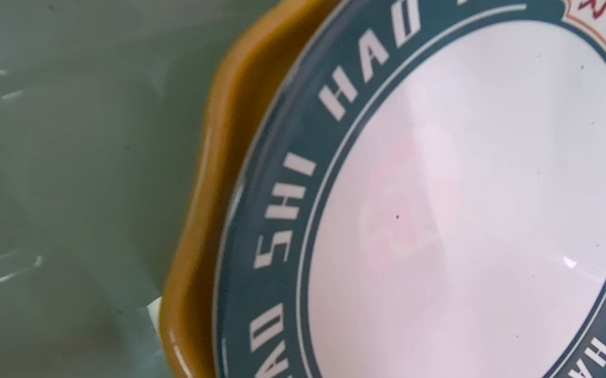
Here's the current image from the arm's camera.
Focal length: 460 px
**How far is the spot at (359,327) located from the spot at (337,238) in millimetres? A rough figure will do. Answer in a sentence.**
Taking depth into account, the spot at (359,327) and the spot at (337,238) are 27 mm apart.

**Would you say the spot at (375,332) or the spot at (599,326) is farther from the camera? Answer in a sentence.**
Of the spot at (375,332) and the spot at (599,326), the camera is farther from the spot at (599,326).

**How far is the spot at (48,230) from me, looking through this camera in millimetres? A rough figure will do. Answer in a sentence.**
The spot at (48,230) sits 112 mm from the camera.

